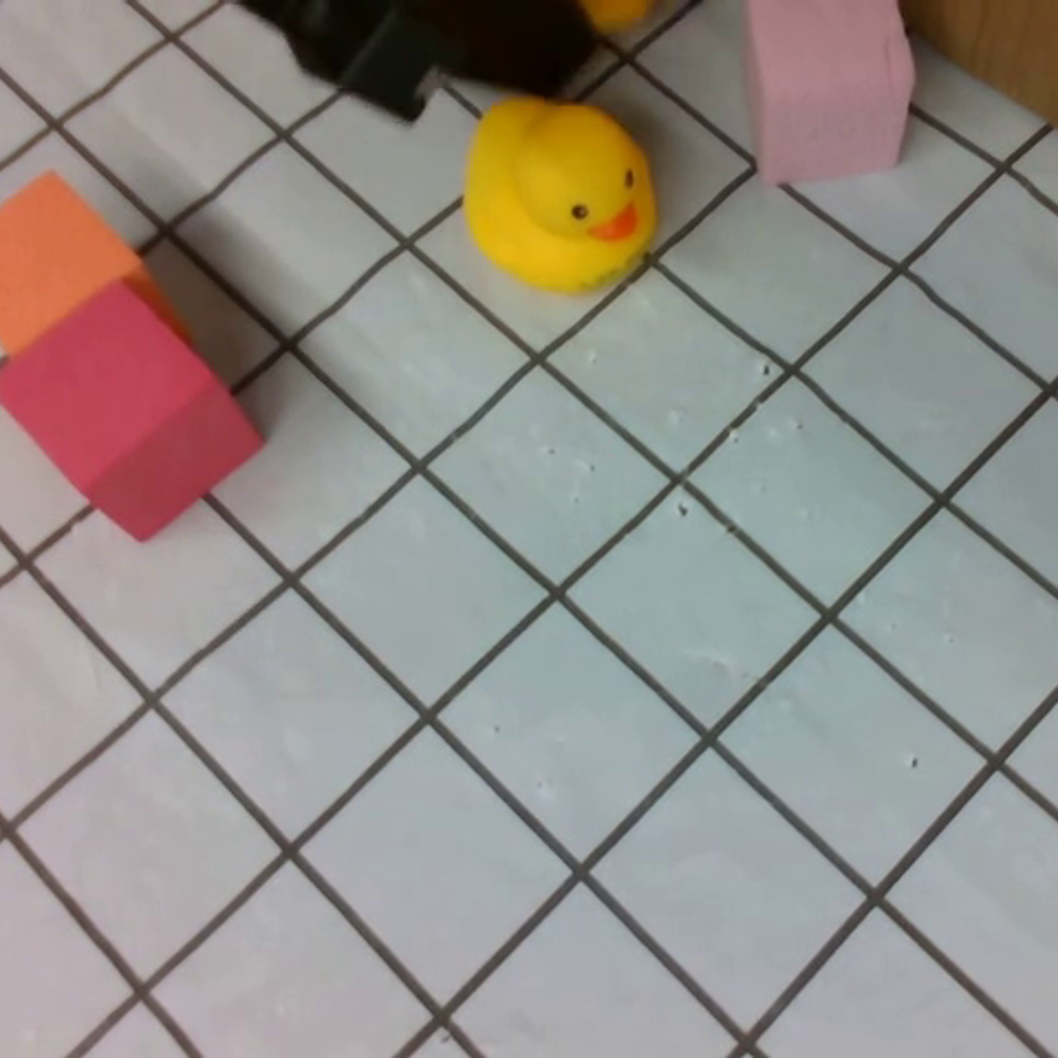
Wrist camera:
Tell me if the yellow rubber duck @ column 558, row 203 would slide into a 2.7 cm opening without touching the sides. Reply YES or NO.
NO
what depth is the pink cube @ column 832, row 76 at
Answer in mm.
The depth is 312 mm.
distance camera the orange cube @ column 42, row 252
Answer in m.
About 0.301 m.
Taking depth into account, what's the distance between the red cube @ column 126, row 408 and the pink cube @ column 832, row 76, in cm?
Approximately 17.5 cm.
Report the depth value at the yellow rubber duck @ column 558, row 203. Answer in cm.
The yellow rubber duck @ column 558, row 203 sits about 30.4 cm away.
